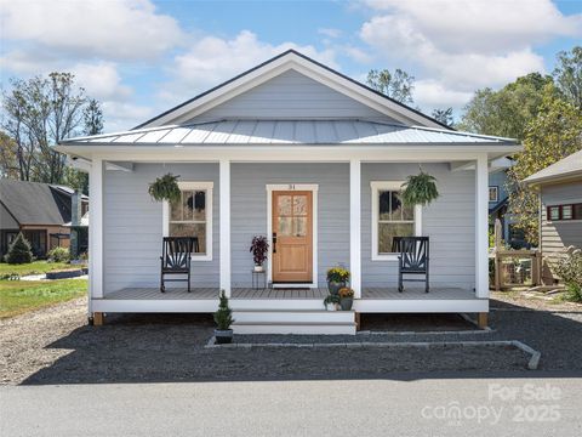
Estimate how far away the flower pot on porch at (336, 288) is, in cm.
962.9
